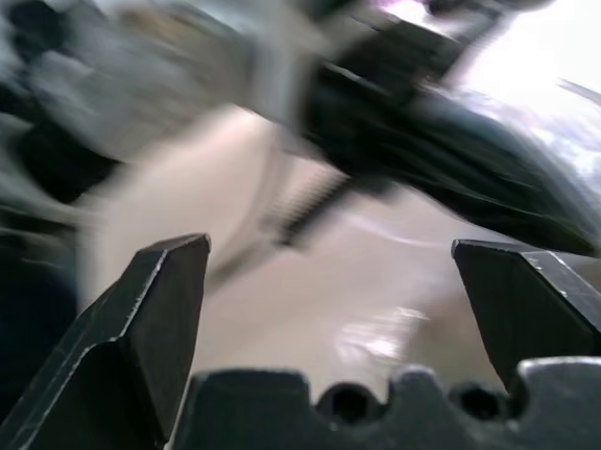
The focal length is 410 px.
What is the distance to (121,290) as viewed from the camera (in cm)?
6.7

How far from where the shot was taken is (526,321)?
0.242 feet

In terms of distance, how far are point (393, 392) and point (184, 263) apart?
0.159 feet

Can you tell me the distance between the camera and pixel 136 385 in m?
0.06

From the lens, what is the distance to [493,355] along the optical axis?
0.285ft

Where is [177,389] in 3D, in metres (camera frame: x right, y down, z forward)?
(-0.022, 0.029, 0.073)

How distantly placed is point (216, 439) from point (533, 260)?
0.06 metres

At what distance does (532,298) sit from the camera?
72mm

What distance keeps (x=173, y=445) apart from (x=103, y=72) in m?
0.17

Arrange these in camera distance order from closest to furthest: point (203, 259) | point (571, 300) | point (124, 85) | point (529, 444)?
point (529, 444)
point (571, 300)
point (203, 259)
point (124, 85)

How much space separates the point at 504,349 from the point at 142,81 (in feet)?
0.53

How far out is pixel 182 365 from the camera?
0.08 metres

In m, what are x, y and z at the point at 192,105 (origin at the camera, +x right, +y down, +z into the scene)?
(-0.045, -0.050, 0.173)

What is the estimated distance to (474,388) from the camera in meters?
0.05

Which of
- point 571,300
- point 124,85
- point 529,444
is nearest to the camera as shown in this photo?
point 529,444

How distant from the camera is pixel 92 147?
0.652 ft

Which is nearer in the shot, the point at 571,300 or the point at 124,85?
the point at 571,300

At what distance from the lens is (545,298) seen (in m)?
0.07

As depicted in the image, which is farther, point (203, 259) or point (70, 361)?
point (203, 259)

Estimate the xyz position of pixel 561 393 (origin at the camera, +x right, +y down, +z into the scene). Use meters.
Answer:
(0.032, 0.020, 0.049)

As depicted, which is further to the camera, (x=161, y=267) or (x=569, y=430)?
(x=161, y=267)

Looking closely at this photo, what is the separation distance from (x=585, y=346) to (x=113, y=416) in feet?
0.23
